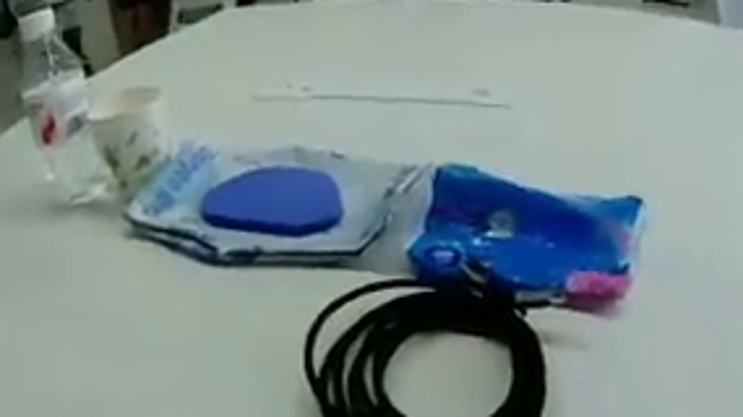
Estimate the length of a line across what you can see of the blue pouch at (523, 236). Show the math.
Real size: about 12.6 cm
Edge pixels: (426, 219), (632, 256)
Apparent size = sqrt((632 - 426)^2 + (256 - 219)^2) = 209 px
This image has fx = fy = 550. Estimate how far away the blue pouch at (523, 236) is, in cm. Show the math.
Depth = focal length * real size / apparent size = 550 * 12.6 / 209 = 33.2 cm
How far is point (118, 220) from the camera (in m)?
0.40
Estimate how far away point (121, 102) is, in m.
0.41
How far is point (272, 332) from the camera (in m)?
0.29
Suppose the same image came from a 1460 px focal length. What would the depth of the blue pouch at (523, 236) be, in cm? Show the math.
Depth = focal length * real size / apparent size = 1460 * 12.6 / 209 = 88.0 cm
